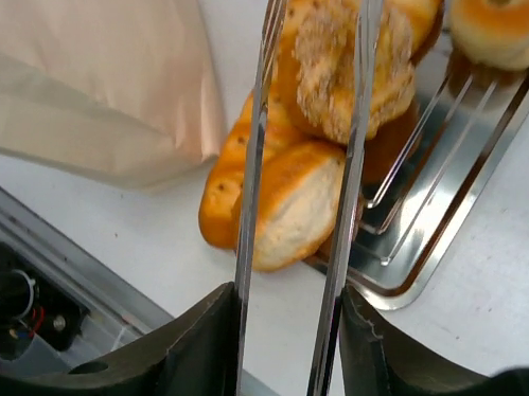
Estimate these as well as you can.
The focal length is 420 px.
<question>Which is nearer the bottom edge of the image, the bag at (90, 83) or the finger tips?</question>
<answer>the finger tips</answer>
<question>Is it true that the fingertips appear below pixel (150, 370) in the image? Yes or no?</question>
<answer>no</answer>
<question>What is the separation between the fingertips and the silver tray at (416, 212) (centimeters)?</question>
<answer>30.4cm</answer>
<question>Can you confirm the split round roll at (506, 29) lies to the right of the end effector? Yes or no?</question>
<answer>yes</answer>
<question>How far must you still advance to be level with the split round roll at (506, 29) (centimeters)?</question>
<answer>27.4cm</answer>
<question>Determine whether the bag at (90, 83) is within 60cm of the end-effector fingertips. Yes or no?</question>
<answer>yes</answer>
